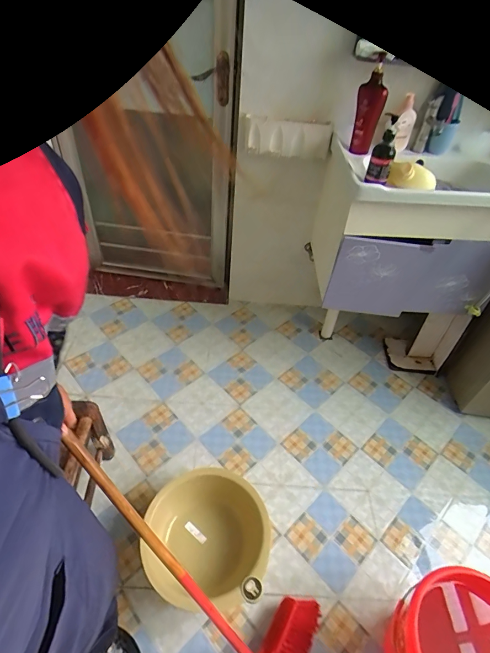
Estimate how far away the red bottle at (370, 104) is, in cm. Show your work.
Opposite edges: (379, 54), (362, 155)
True size ≈ 35.0 cm
Apparent size = √((379 − 362)² + (155 − 54)²) = 102 px
Focal length ≈ 360 px
Distance from the camera = focal length × true size ÷ apparent size = 360 × 35.0 ÷ 102 = 123.5 cm
